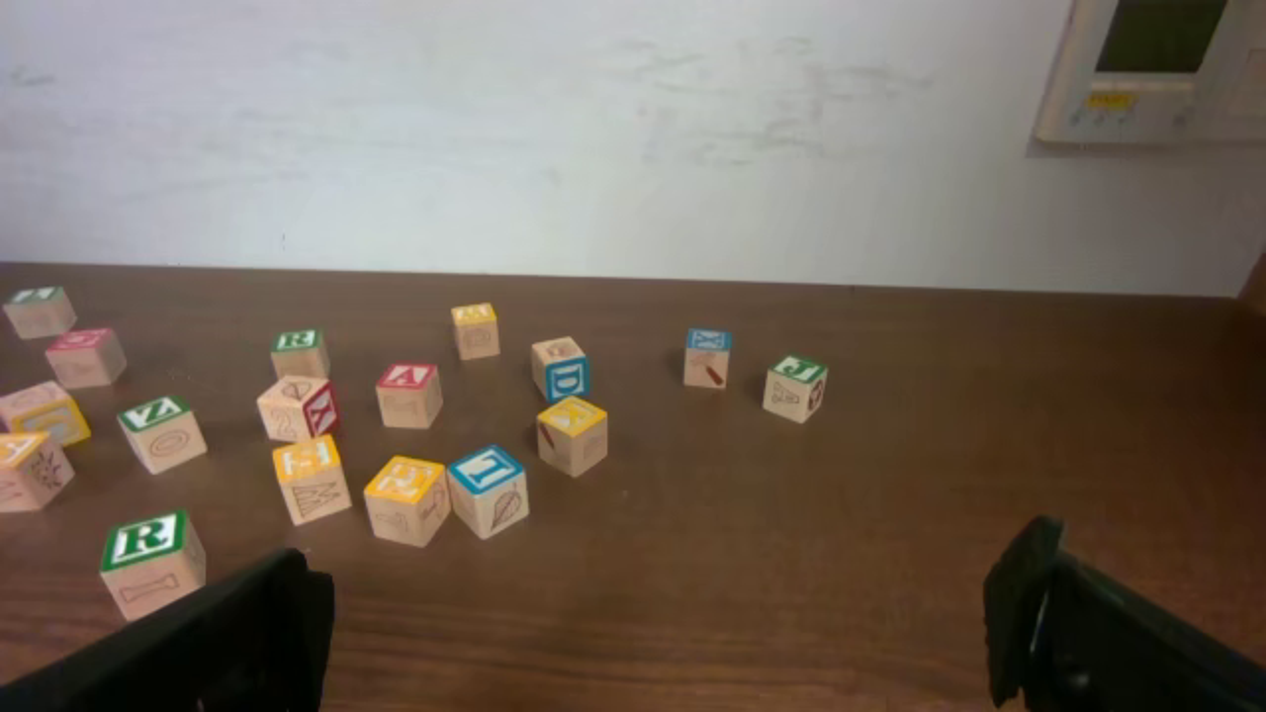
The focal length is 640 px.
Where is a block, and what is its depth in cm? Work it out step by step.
Position in the image: (485, 475)
Endpoints: (471, 455), (507, 527)
Size in the image = sqrt((507 - 471)^2 + (527 - 455)^2) = 80 px
Real size ≈ 4.3 cm
Distance from the camera = focal length * real size / size in the image = 640 * 4.3 / 80 = 34.4 cm
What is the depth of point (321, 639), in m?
0.096
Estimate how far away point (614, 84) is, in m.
0.552
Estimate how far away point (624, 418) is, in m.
0.433
